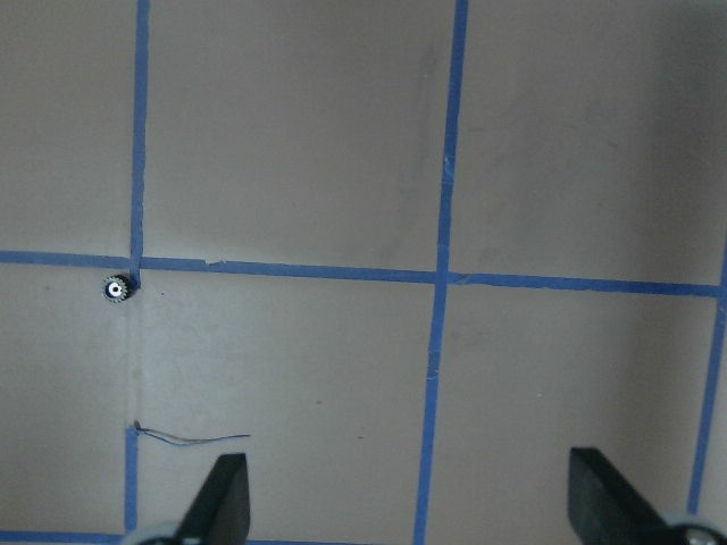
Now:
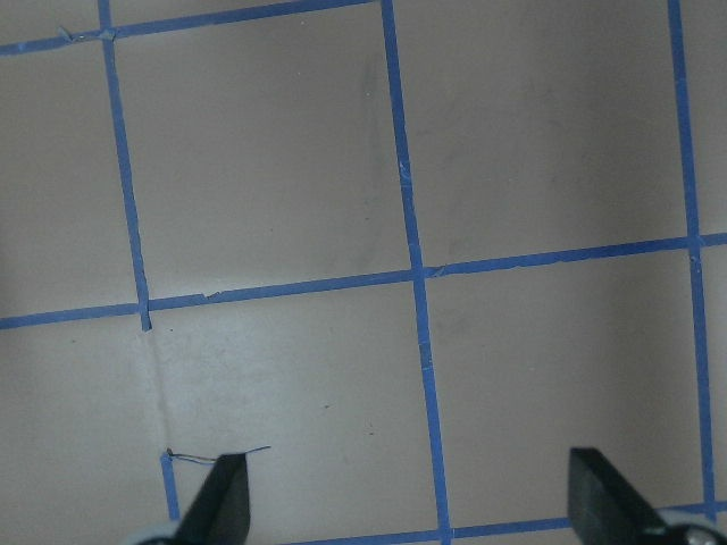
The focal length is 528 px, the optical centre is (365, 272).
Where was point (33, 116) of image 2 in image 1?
[42, 25]
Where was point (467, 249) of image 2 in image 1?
[497, 260]
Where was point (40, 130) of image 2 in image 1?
[48, 43]
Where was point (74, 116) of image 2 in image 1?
[90, 35]
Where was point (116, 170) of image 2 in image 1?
[129, 106]
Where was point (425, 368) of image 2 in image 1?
[430, 378]
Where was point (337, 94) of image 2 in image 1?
[391, 69]
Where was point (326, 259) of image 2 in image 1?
[347, 245]
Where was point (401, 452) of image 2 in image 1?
[389, 461]
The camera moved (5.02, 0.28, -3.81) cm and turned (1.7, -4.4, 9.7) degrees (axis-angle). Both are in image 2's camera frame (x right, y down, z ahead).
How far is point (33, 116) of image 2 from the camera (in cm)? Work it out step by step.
Same point in image 1: (42, 25)
Lens distortion: small
Without the rotation = (42, 25) rotated by (-1.7, 4.4, -9.7) degrees = (65, 105)
Shift in x = 65 − 33 = 32 px
Pixels from centre = 65 − 365 = -300 px
Depth = (focal length × move right − pixels from centre × move ahead) / shift = (528 × 5.02 − (-300) × (-3.81)) / 32 = (2650.56 − 1143) / 32 = 1507.56 / 32 = 47.1 cm
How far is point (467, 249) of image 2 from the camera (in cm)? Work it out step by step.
Same point in image 1: (497, 260)
Lens distortion: small
Without the rotation = (497, 260) rotated by (-1.7, 4.4, -9.7) degrees = (538, 249)
Shift in x = 538 − 467 = 71 px
Pixels from centre = 538 − 365 = 173 px
Depth = (focal length × move right − pixels from centre × move ahead) / shift = (528 × 5.02 − 173 × (-3.81)) / 71 = (2650.56 − (-659.13)) / 71 = 3309.69 / 71 = 46.6 cm
